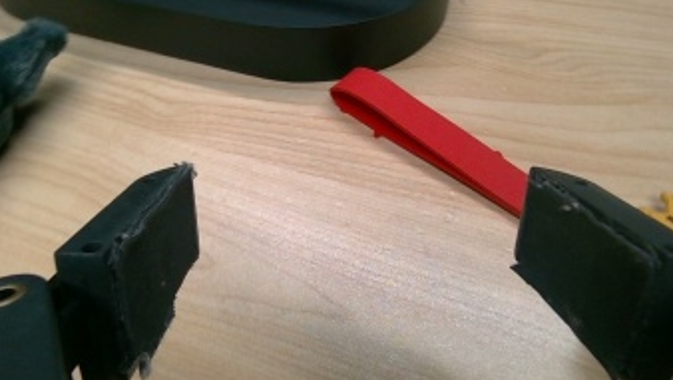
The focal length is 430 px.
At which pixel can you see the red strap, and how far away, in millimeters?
(433, 136), 169 millimeters

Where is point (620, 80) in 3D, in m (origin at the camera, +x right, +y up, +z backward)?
(0.131, 0.051, -0.201)

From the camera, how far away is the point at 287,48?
188 mm

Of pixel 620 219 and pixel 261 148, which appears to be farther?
pixel 261 148

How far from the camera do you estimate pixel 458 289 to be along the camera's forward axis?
5.64 inches

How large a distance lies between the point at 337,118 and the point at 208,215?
7.0 centimetres

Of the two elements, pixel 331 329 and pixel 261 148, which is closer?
pixel 331 329

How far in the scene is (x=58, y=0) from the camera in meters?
0.213

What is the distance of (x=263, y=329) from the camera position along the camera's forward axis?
0.136 m

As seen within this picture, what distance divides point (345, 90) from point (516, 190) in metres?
0.078

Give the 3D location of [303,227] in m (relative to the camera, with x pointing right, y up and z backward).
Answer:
(-0.012, -0.014, -0.157)

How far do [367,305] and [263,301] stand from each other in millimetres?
34

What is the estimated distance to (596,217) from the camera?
0.075m

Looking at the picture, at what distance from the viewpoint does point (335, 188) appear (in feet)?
0.550

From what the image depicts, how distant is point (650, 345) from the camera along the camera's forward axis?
0.223 feet

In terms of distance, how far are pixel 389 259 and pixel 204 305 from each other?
6.3 cm

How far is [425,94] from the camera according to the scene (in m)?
0.197

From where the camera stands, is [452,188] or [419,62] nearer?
[452,188]
